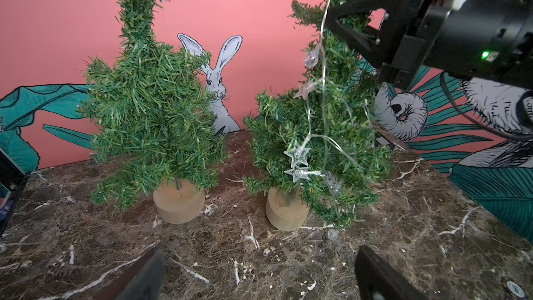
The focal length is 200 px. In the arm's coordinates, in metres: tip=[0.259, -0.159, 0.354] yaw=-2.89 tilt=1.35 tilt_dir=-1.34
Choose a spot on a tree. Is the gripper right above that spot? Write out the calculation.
Tree: pixel (148, 100)
Going straight down, the gripper lands: below the picture
Offset right in the picture: about -0.135 m
Offset up in the picture: about 0.190 m
Picture right, in the arm's axes = (cos(yaw), sin(yaw)) = (cos(-2.89), sin(-2.89)) = (-0.969, -0.249)
Picture up, in the arm's axes = (-sin(yaw), cos(yaw)) = (0.249, -0.969)
Move = offset right * picture right + offset up * picture up = -0.135 * (-0.969, -0.249) + 0.190 * (0.249, -0.969) = (0.178, -0.150) m
New position = tip + move = (0.259, -0.159) + (0.178, -0.150) = (0.437, -0.309) m
Length of the move = sqrt(0.178^2 + (-0.150)^2) = 0.233 m
Lined up (within 0.02 m)? 0.233 >= 0.02, so no
